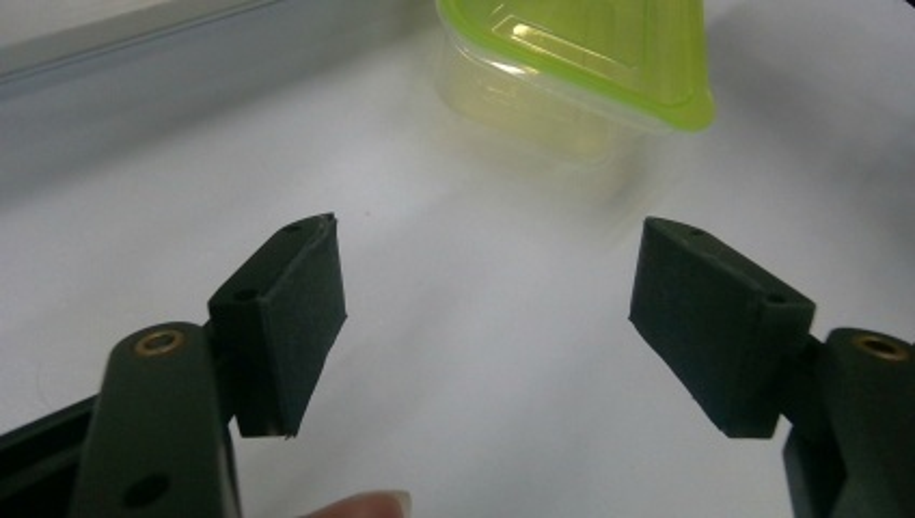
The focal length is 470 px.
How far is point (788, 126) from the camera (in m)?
0.275
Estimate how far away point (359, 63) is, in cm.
20.4
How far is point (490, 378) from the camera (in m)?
0.164
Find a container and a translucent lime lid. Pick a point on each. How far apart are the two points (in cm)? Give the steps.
Container: pixel (577, 72), depth ~ 16.6 cm
Translucent lime lid: pixel (624, 67), depth ~ 18.0 cm
Offset across the image ~ 2.3 cm
Depth offset = 18.0 - 16.6 = 1.4 cm
Distance = sqrt(offset across the image**2 + depth offset**2) = sqrt(2.3**2 + 1.4**2) = 2.7 cm
